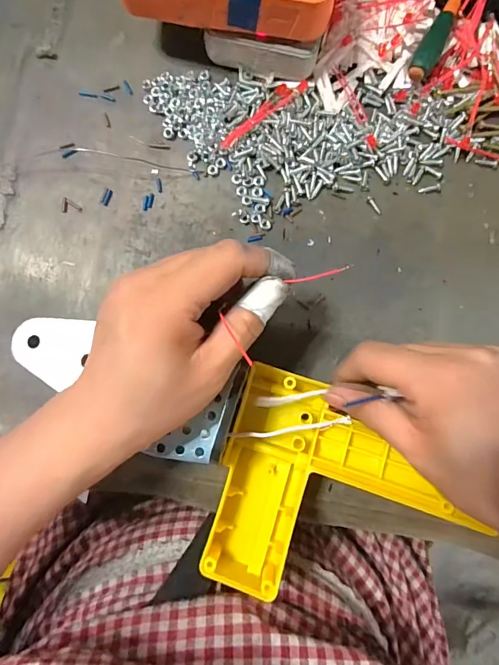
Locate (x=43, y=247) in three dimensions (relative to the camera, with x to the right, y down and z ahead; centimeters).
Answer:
(-13.2, -5.5, 25.4)

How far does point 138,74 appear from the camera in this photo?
10.34 inches

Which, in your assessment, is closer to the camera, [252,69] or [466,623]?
[252,69]

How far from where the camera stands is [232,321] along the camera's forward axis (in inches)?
7.35

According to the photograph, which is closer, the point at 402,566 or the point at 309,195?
the point at 309,195

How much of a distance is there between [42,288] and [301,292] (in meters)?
0.164

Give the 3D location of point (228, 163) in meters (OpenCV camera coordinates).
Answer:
(-0.014, -0.114, 0.260)

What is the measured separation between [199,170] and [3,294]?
0.146m

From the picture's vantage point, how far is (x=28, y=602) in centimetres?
32.6

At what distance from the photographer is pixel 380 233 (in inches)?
10.41

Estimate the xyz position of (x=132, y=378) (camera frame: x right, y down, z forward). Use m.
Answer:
(-0.050, 0.019, 0.174)

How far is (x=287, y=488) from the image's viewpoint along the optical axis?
9.73 inches

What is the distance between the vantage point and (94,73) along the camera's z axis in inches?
10.27

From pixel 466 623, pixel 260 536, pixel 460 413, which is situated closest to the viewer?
pixel 460 413

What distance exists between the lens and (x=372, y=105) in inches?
10.58

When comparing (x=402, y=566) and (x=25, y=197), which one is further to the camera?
(x=402, y=566)

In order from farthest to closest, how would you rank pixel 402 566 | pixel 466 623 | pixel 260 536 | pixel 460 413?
pixel 466 623 > pixel 402 566 > pixel 260 536 > pixel 460 413

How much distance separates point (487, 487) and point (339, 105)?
0.238m

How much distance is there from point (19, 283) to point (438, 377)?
0.242 meters

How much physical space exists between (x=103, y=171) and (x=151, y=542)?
0.255 metres

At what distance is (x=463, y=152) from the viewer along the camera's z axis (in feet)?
0.883

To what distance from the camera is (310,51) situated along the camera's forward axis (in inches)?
9.42

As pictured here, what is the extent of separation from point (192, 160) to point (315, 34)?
10.5cm
